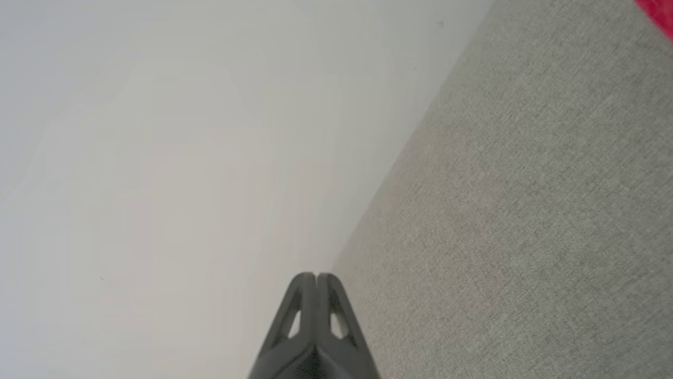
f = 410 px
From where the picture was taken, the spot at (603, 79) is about 20.4 centimetres away.
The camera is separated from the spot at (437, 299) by 26.1 centimetres.
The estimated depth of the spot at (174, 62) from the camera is 49.5 centimetres.
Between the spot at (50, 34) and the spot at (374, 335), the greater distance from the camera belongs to the spot at (50, 34).
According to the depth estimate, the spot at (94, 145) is 51.0 centimetres from the camera.
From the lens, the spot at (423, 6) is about 55.6 centimetres away.
